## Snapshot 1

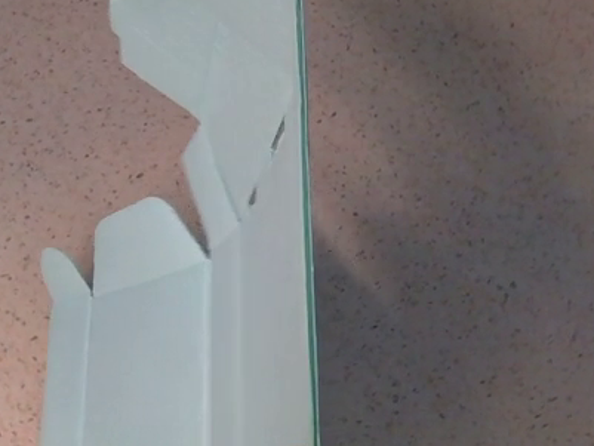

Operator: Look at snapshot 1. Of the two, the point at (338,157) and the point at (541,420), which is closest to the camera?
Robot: the point at (541,420)
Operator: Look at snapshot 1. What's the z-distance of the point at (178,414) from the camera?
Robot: 12.0 inches
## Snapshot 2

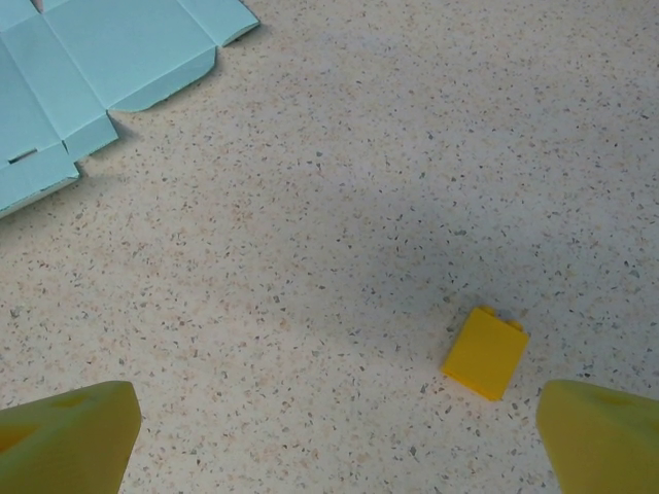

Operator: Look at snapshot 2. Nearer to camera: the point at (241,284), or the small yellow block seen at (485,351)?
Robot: the small yellow block seen at (485,351)
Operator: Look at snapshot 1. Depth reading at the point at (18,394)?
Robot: 13.2 inches
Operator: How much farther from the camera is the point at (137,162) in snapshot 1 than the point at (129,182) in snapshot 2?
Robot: 4.8 inches
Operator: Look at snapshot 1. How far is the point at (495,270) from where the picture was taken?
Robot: 14.5 inches
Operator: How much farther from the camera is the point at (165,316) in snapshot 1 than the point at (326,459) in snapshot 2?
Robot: 5.1 inches
